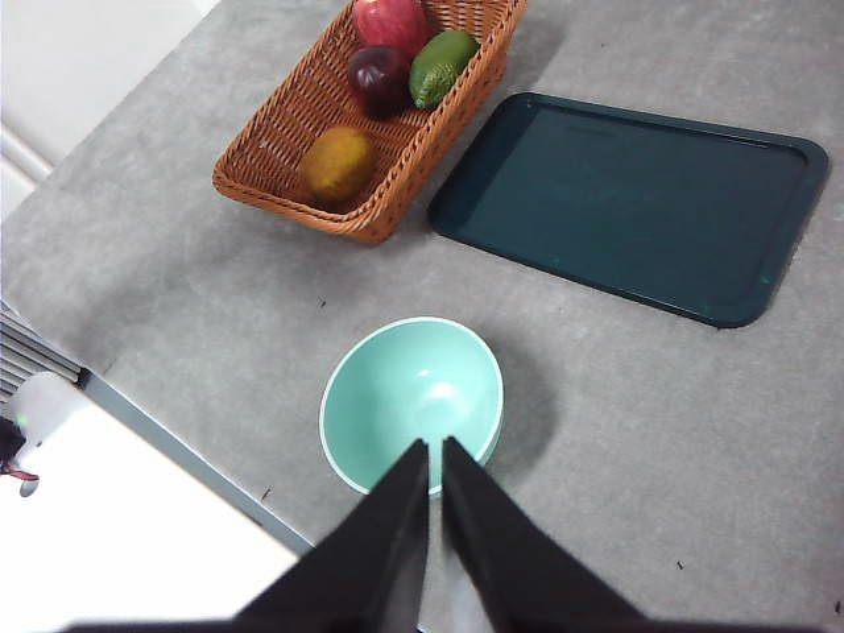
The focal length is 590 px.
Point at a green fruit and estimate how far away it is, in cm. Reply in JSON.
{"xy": [442, 67], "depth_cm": 51.6}
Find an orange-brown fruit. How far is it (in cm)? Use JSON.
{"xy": [339, 161], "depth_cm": 49.9}
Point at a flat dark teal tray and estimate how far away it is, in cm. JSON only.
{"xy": [633, 203], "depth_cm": 44.8}
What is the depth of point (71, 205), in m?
0.695
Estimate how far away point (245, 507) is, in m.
0.431
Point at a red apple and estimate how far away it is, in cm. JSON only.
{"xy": [392, 21], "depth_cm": 55.1}
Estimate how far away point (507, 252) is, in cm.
46.2
